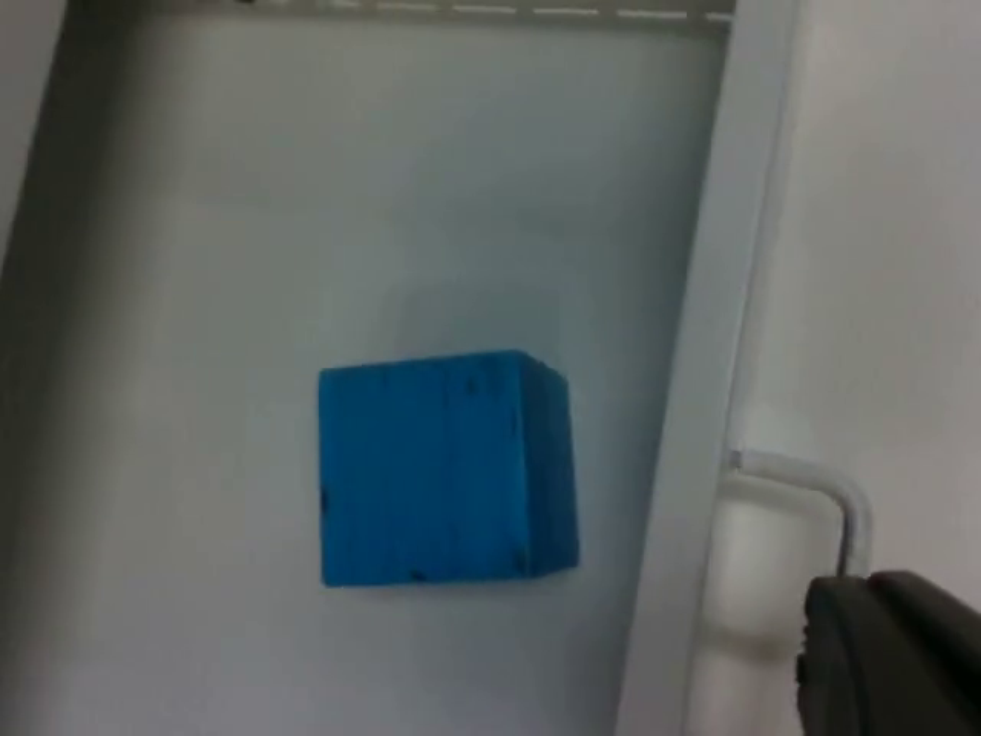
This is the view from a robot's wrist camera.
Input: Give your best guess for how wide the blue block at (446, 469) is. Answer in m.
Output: Roughly 0.068 meters.
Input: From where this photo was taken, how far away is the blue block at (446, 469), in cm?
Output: Roughly 21.6 centimeters.
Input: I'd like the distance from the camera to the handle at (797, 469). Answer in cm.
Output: Roughly 23.8 centimeters.
